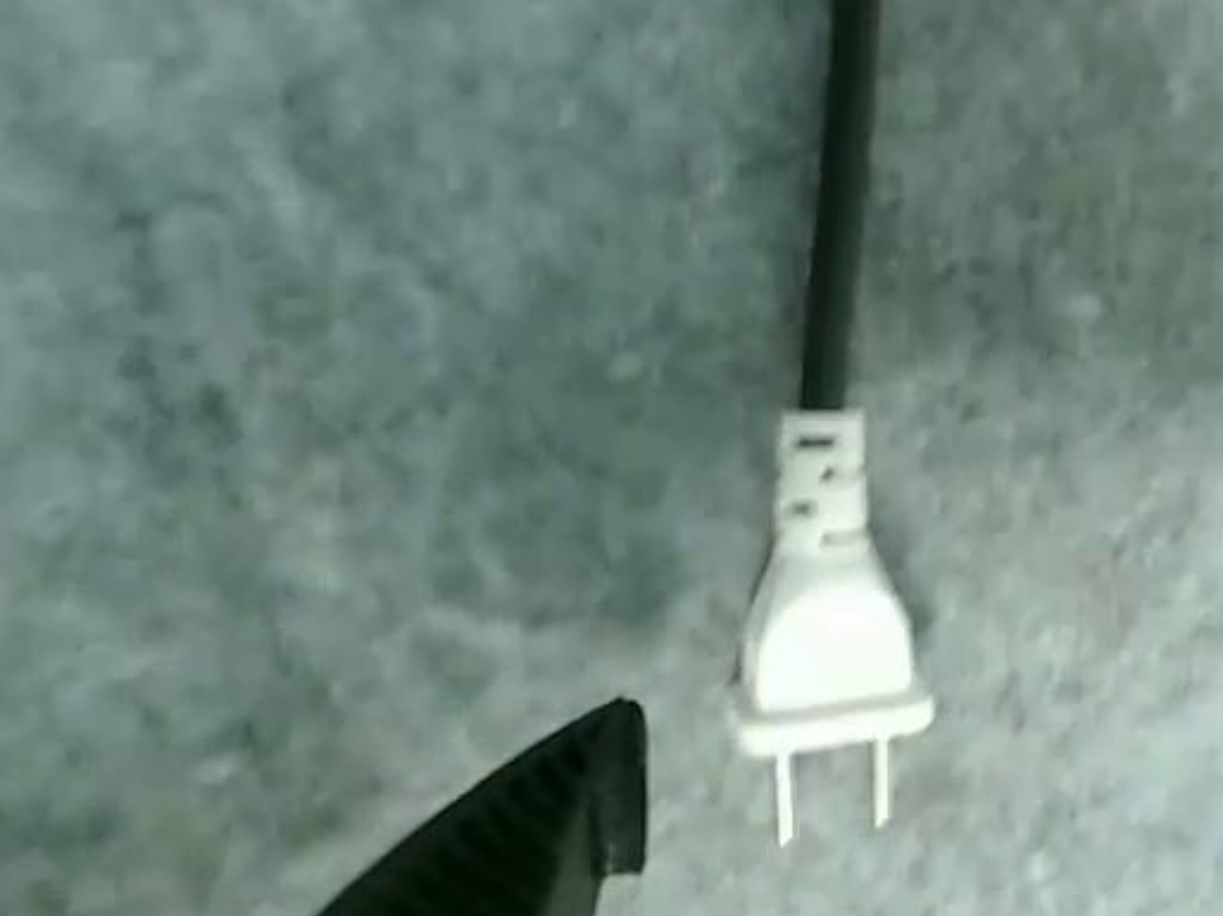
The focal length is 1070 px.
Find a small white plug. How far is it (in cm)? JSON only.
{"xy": [829, 662], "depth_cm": 13.4}
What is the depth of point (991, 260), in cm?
13.2
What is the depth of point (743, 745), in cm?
13.3
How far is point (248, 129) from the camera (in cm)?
11.0
